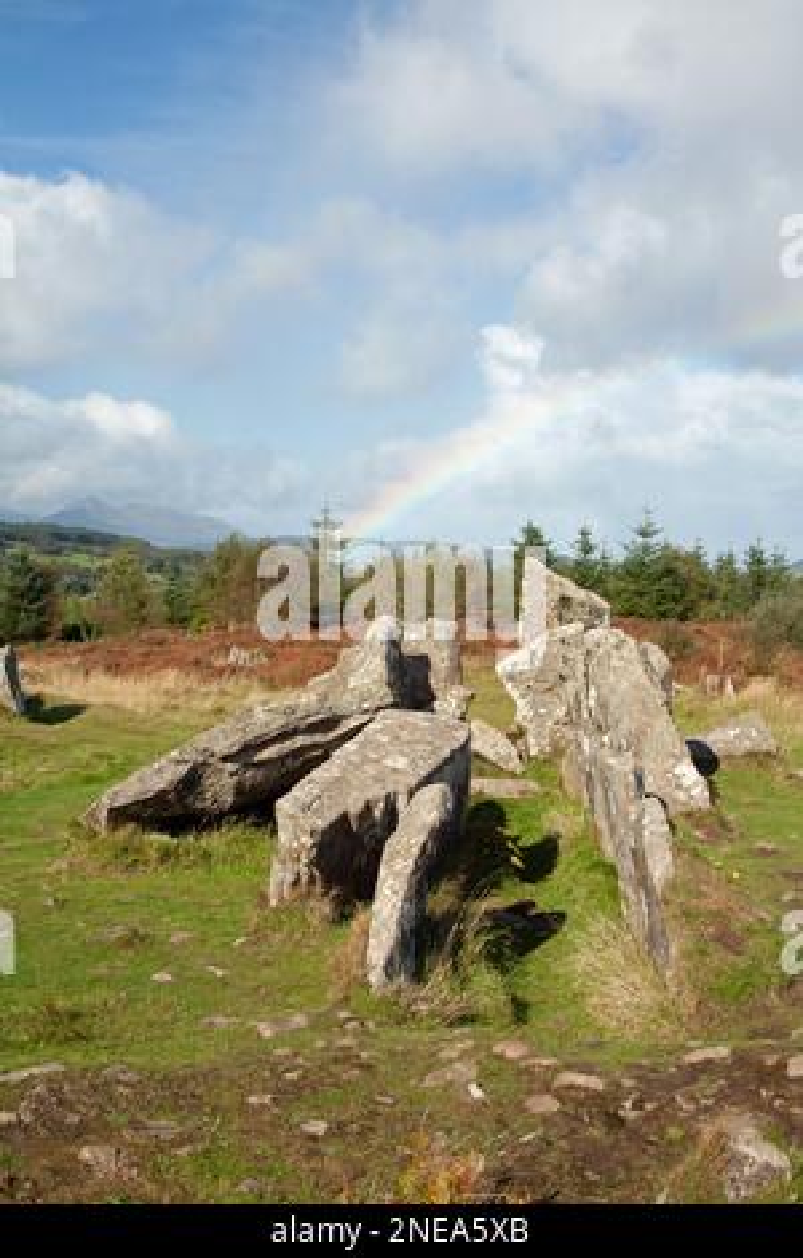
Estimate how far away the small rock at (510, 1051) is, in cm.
822.7
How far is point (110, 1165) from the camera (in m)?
6.66
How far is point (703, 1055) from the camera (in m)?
7.92
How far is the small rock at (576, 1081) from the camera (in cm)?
759.4
